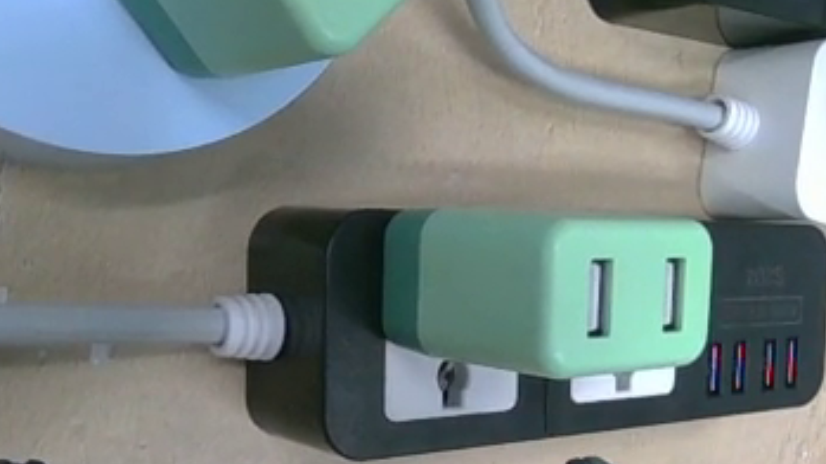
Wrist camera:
Prompt: How wide does the hand have to open to take the green plug @ x=543, y=294? Answer in millimetres. Leave out the unit.
Response: 25

Prompt: What's the real length of the green plug @ x=543, y=294, longest dimension? Answer in millimetres. Leave out the unit.
Response: 57

Prompt: depth from camera for the black power strip @ x=320, y=396
Answer in millimetres. Leave out the unit.
Response: 190

